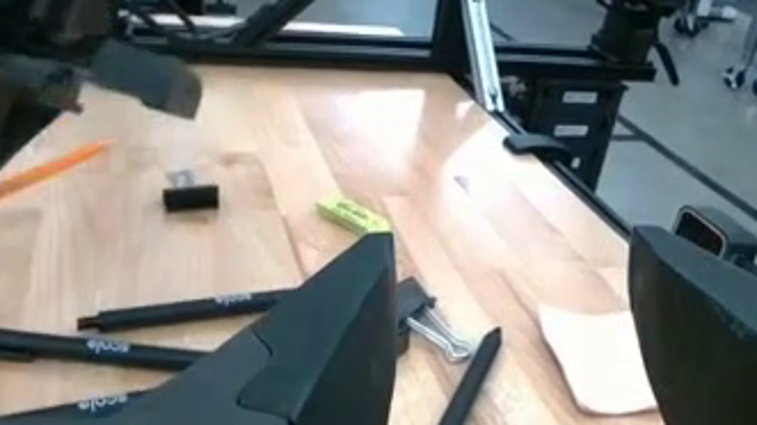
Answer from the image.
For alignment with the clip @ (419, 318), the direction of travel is left.
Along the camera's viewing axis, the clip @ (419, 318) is 15.6 inches out.
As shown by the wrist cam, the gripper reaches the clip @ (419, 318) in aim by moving down.
